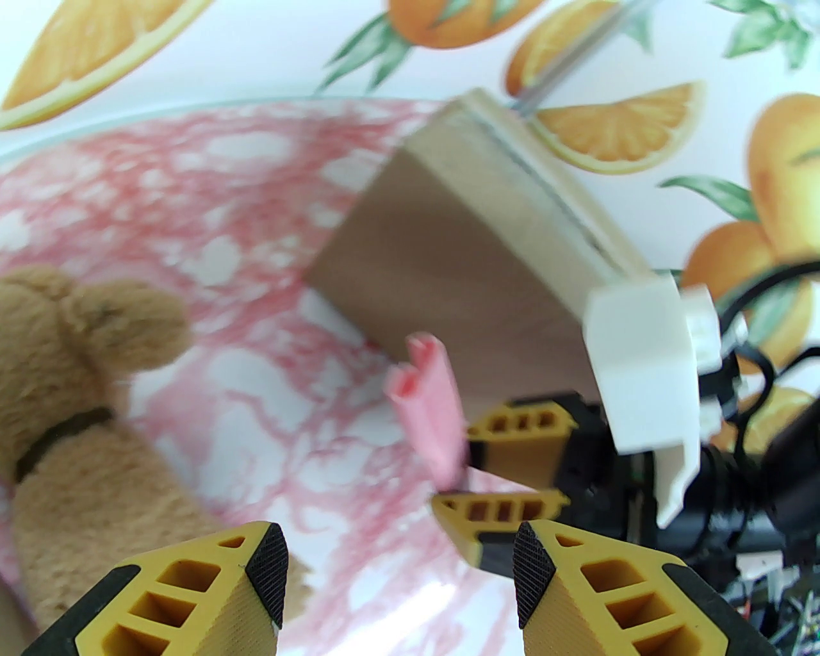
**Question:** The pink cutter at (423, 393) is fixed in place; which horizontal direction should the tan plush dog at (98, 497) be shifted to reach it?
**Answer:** right

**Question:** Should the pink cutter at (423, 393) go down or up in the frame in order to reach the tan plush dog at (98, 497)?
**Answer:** down

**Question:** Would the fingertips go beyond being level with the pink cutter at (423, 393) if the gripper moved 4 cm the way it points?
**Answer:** nope

